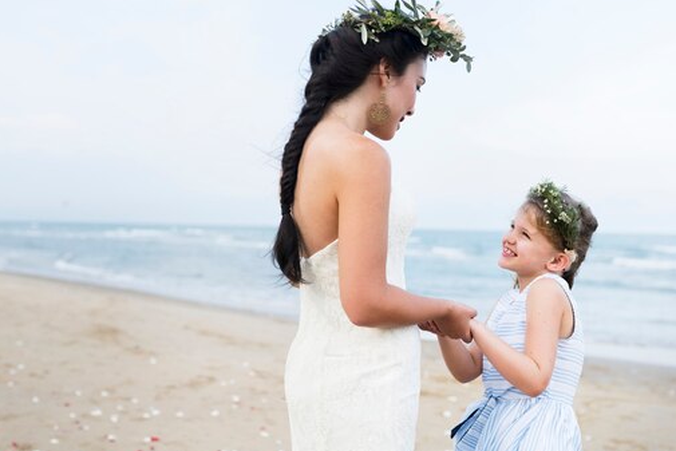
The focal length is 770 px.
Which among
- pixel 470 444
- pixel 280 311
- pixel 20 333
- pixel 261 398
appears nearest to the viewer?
pixel 470 444

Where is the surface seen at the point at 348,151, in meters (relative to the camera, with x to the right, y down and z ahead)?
(0.03, -0.24, 2.47)

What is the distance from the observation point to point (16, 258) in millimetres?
33210

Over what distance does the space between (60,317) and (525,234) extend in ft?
37.6

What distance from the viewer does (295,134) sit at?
2.73 metres

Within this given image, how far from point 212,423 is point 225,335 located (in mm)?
5312

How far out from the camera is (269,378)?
9869 millimetres

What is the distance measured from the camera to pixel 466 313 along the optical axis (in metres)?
2.78

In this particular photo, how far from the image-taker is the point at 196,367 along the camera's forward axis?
10.1 metres

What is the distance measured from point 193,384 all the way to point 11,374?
2.10 meters

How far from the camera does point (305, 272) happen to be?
2792mm

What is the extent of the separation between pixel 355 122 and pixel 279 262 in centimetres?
58

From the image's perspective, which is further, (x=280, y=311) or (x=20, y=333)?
(x=280, y=311)

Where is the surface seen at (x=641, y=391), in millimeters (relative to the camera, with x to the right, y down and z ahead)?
(4003, 2187, 10172)

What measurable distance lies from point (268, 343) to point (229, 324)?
2.14m

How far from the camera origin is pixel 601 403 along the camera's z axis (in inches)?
370

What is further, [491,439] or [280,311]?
[280,311]

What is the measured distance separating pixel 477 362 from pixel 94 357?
7965 mm

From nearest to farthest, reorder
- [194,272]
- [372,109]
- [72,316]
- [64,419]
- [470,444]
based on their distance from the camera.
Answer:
[372,109] < [470,444] < [64,419] < [72,316] < [194,272]

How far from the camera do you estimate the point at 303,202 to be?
2.65 metres

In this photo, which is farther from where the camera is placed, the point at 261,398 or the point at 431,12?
the point at 261,398

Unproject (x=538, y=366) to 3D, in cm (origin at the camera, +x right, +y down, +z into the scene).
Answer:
(76, 53, 291)

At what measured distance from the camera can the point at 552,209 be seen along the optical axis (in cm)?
321
